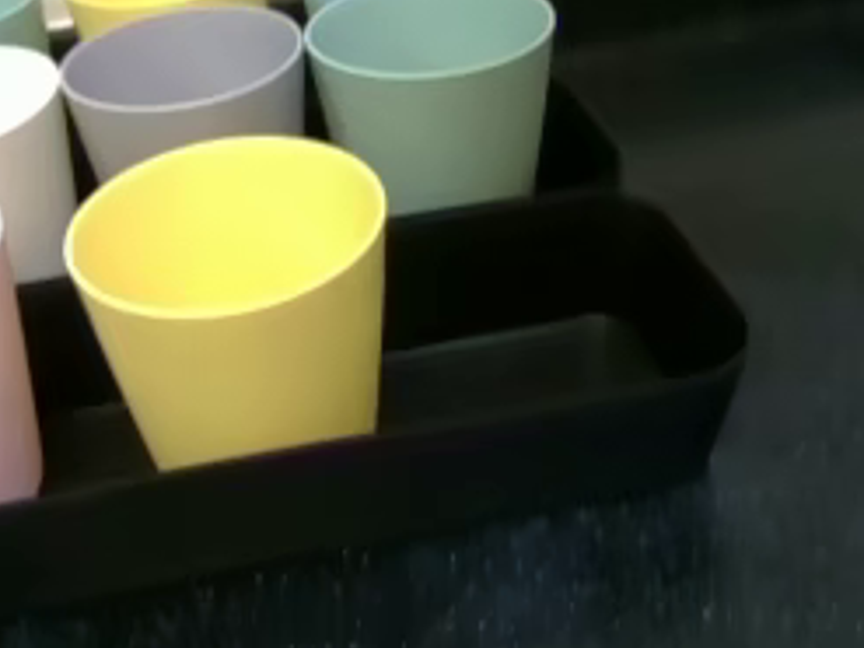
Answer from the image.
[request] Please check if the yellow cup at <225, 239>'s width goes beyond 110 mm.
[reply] No.
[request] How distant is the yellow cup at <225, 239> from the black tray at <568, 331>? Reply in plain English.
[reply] Roughly 117 mm in a straight line.
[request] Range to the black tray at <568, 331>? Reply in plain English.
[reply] Looks like 362 mm.
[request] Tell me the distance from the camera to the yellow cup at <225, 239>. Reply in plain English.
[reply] About 321 mm.
